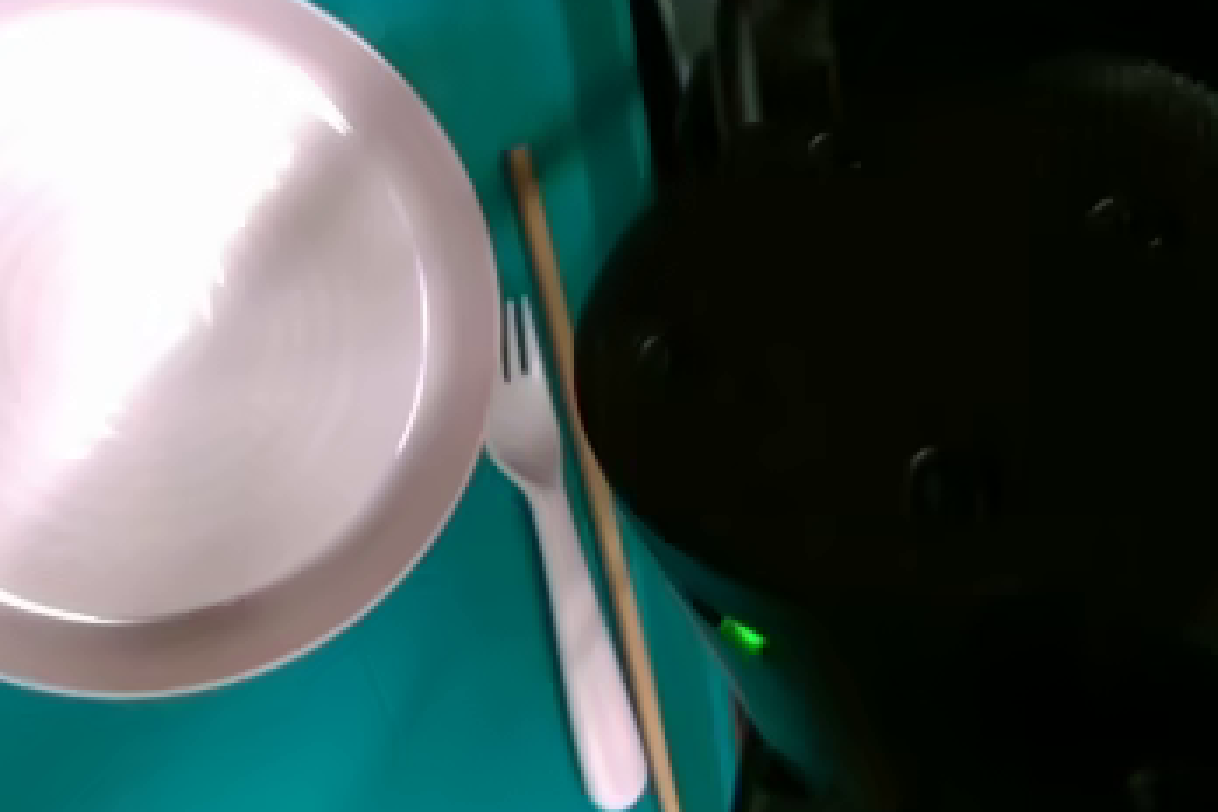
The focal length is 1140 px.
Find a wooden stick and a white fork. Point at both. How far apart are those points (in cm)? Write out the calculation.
Wooden stick: pixel (519, 155), depth ≈ 33.9 cm
White fork: pixel (519, 428), depth ≈ 33.4 cm
Offset across the image ≈ 8.1 cm
Depth offset = 33.9 - 33.4 = 0.5 cm
Distance = sqrt(offset across the image^2 + depth offset^2) = sqrt(8.1^2 + 0.5^2) = 8.1 cm
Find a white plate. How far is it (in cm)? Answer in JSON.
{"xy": [113, 292], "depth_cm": 29.6}
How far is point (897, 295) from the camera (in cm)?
9.1
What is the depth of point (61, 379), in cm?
29.0
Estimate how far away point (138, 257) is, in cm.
29.8
